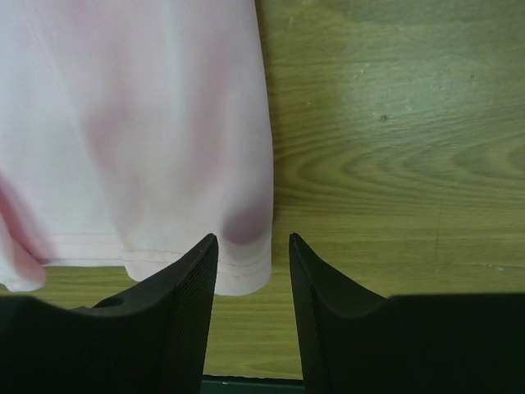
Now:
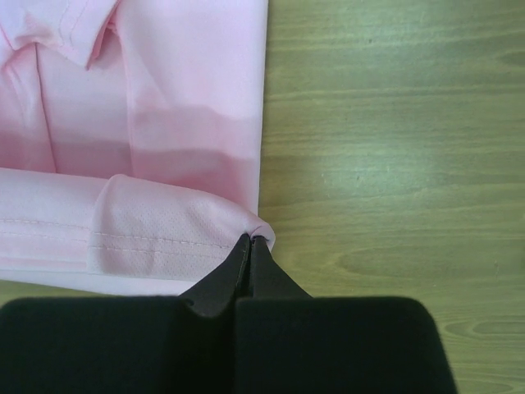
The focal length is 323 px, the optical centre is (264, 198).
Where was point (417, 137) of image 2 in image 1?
out of view
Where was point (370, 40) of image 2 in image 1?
out of view
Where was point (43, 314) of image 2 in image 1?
on the gripper
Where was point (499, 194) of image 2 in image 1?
out of view
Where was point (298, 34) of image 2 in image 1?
out of view
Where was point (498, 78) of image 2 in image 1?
out of view
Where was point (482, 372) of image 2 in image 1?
out of view
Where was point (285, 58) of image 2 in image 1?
out of view
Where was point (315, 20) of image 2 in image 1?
out of view
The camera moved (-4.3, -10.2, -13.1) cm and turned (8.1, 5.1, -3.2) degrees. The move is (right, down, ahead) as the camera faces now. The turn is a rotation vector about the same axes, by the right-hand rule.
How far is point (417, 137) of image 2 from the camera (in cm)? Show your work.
Match in image 1: out of view, so can't triangulate
Estimated depth ≈ 20.5 cm
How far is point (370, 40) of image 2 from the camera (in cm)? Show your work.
Match in image 1: out of view, so can't triangulate
Estimated depth ≈ 18.3 cm
